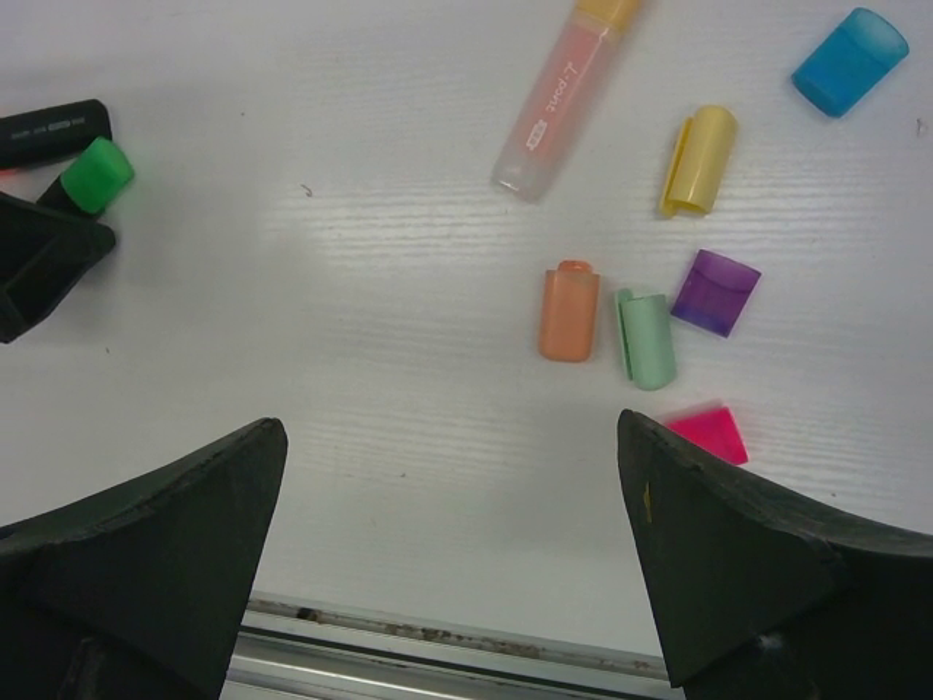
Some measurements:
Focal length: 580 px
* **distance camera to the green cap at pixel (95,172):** 0.301 m.
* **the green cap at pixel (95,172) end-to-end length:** 0.038 m.
